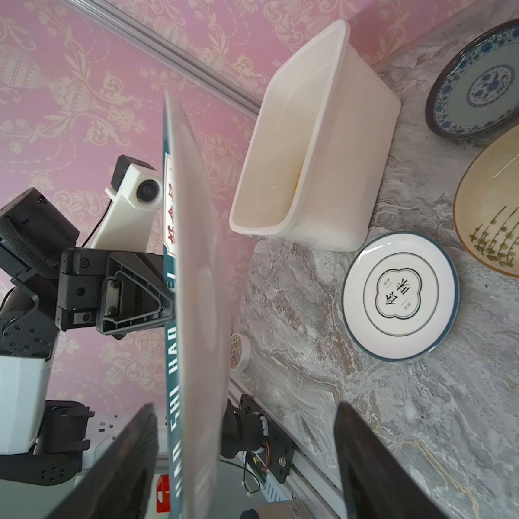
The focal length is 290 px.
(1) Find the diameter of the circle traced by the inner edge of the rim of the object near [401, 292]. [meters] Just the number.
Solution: 0.16
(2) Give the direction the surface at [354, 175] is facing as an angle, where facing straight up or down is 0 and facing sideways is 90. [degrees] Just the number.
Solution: 84
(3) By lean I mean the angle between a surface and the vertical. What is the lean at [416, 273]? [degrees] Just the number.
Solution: 88
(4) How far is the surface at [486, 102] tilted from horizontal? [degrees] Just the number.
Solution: 1
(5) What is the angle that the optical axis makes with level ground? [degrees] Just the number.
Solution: 30
